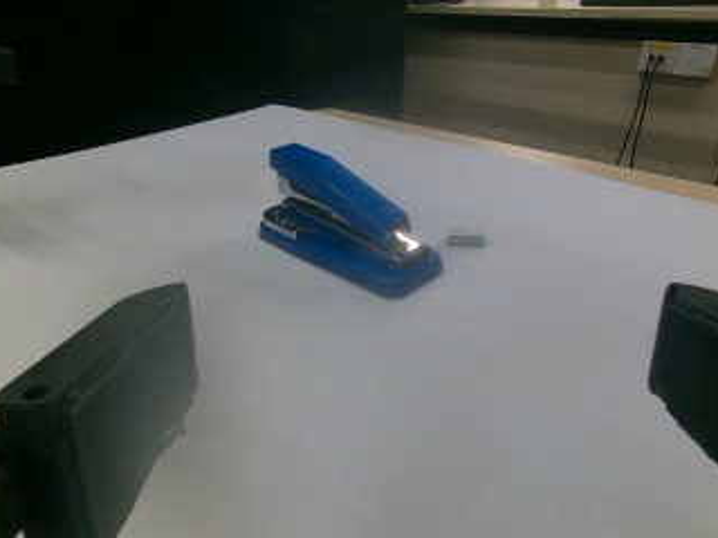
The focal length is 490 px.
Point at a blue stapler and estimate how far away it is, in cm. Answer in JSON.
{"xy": [335, 223], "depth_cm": 30.7}
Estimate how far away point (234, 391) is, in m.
0.218
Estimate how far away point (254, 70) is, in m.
0.939
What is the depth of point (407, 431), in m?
0.196
